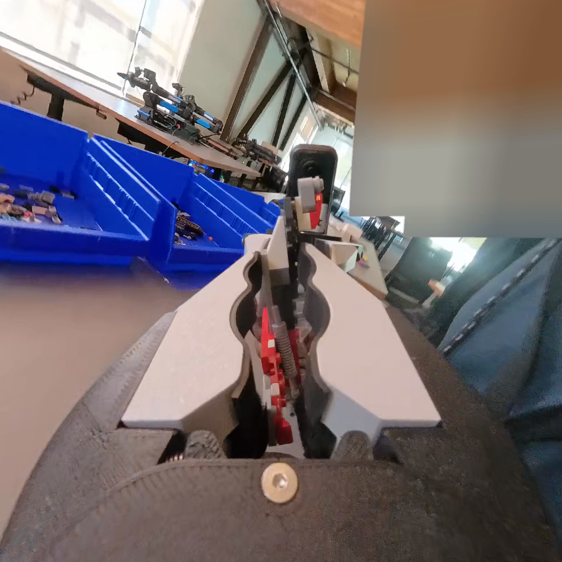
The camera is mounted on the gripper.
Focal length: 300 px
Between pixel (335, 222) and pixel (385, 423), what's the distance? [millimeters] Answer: ~1966 millimeters
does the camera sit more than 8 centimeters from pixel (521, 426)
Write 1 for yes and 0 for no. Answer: 1
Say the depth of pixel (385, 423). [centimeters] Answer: Roughly 6.3 centimeters.
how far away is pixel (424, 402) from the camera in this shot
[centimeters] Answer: I'd say 6.7 centimeters.
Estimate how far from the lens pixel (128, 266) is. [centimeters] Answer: Around 41.3 centimeters.
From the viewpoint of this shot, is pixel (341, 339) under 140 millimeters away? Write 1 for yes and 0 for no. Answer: 1
